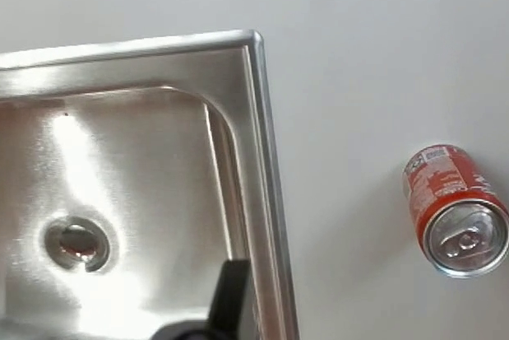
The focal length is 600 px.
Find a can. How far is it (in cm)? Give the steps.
Location: (461, 219)
Endpoints: (413, 222), (498, 198)
Size in the image = √((498 - 413)² + (222 - 198)²) = 88 px
Actual size ≈ 5.3 cm
Depth = focal length · actual size / size in the image = 600 · 5.3 / 88 = 36.1 cm
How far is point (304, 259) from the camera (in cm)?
50.1
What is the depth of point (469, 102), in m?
0.435
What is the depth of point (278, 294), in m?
0.515
